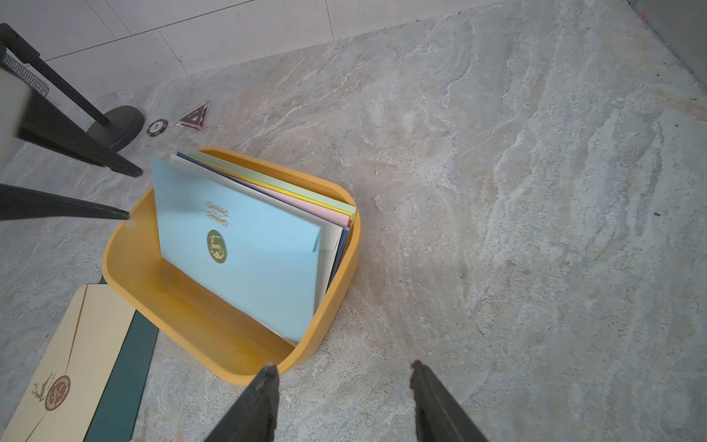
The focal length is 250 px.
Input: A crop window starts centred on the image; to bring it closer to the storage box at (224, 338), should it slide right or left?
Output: left
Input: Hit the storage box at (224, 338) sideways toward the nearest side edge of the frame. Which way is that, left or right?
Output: left
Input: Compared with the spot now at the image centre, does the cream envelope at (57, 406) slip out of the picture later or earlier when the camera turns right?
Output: earlier
